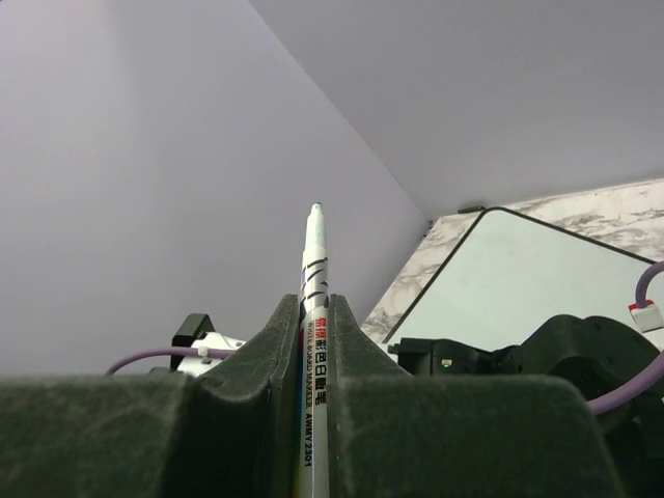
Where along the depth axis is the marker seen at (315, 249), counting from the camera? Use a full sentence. In camera coordinates, the marker seen at (315, 249) has a depth of 6.0 inches.
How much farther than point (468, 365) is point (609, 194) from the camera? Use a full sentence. The depth offset of point (609, 194) relative to point (468, 365) is 16.2 inches.
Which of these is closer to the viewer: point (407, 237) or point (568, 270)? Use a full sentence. Between point (407, 237) and point (568, 270), the lens is nearest to point (568, 270).
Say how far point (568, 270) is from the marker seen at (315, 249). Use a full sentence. Taking depth into account, point (568, 270) and the marker seen at (315, 249) are 18.1 inches apart.
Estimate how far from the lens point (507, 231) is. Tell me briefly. The distance from the camera to point (507, 231) is 22.5 inches.
